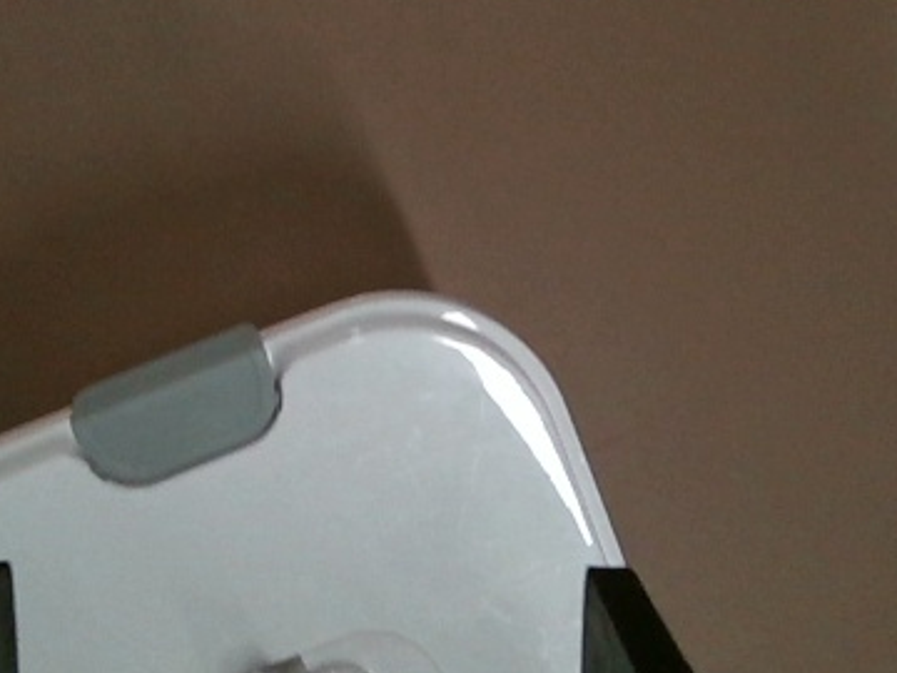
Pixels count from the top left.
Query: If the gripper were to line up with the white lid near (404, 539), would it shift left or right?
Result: Going by the photo, right.
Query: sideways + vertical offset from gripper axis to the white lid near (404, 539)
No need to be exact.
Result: Shift 3 cm to the right and 5 cm down.
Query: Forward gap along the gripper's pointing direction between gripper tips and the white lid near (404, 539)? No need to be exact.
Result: Around 16 cm to go.
